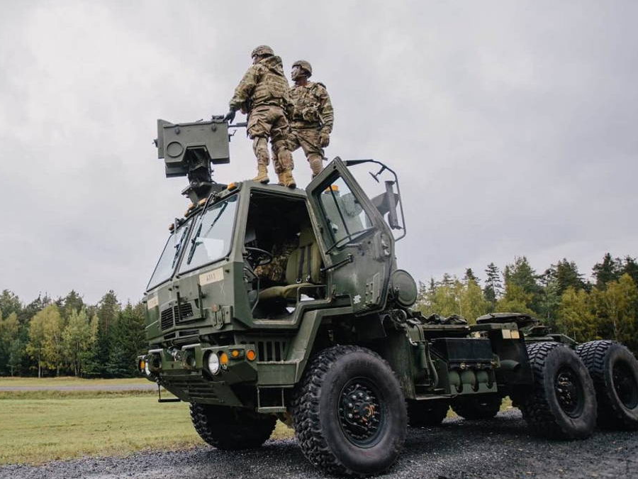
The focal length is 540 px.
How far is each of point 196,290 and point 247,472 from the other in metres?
1.90

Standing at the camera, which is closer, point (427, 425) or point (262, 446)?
point (262, 446)

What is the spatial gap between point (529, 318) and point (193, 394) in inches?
186

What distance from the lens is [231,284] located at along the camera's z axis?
5080 mm

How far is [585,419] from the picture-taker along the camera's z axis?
6.95 m

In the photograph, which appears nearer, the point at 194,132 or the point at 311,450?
the point at 311,450

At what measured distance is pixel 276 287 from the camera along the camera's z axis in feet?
20.3

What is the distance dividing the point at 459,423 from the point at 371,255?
15.8ft

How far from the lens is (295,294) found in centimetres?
602

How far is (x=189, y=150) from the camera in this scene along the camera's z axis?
7186 millimetres

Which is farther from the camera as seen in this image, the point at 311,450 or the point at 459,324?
the point at 459,324

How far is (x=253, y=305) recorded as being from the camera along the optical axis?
5602 mm

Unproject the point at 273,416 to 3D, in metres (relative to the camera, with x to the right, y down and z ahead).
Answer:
(-0.54, 2.09, 6.31)

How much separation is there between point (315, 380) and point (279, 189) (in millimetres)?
2197

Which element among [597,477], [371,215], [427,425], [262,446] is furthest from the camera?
[427,425]

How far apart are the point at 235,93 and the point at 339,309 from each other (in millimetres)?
3435

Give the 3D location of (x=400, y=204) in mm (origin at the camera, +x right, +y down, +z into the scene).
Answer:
(879, -381, 5765)

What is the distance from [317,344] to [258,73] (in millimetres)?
3823

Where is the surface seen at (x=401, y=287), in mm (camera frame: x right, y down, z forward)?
(939, 548, 6109)

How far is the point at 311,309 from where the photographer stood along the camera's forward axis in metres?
5.62

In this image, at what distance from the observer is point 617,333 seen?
1895 inches

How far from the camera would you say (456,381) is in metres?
6.41

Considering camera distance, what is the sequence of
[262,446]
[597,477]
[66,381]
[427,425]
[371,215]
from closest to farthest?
[597,477] < [371,215] < [262,446] < [427,425] < [66,381]
